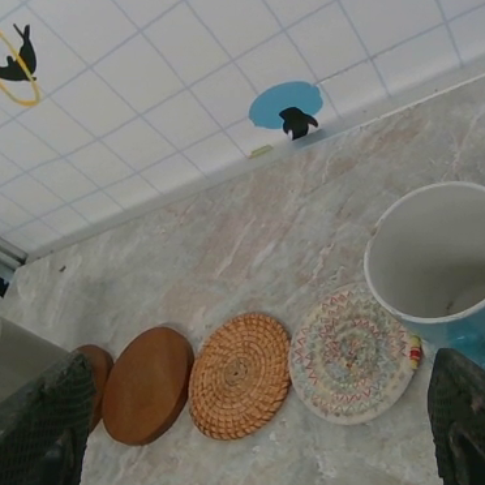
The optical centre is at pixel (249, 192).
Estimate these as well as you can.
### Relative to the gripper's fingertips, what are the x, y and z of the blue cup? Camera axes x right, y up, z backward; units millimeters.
(129, -16, -231)

